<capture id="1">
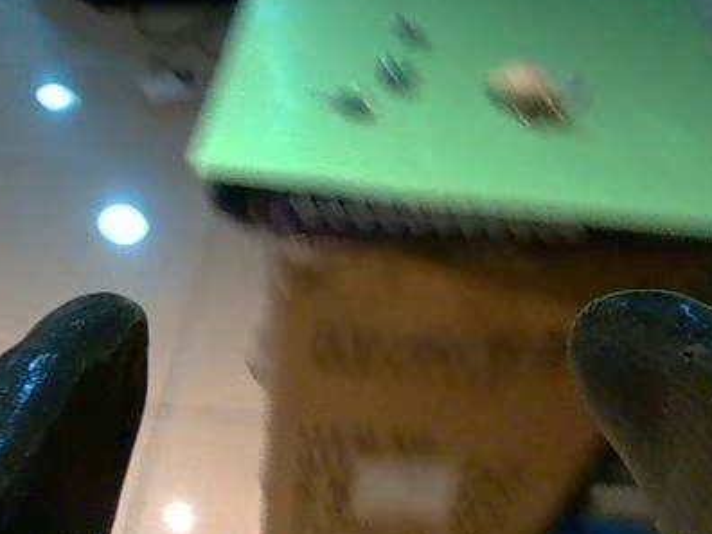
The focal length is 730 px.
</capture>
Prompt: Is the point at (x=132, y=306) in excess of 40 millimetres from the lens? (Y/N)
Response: Y

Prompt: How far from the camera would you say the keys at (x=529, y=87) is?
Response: about 559 millimetres

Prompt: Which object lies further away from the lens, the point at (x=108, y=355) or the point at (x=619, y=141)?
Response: the point at (x=619, y=141)

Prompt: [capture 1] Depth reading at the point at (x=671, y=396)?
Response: about 84 millimetres

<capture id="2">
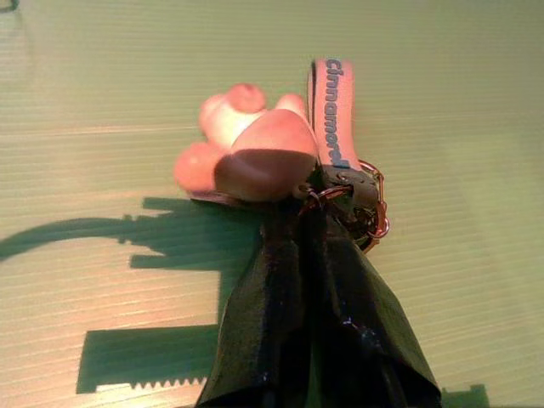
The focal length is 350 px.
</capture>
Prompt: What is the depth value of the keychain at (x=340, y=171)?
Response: about 109 millimetres

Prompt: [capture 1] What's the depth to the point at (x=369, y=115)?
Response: about 522 millimetres

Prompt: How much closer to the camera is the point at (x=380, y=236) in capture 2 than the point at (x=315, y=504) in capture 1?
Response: 643 millimetres

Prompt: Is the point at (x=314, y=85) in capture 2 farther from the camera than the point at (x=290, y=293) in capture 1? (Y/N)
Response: N

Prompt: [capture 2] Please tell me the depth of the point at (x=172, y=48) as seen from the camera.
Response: about 127 millimetres

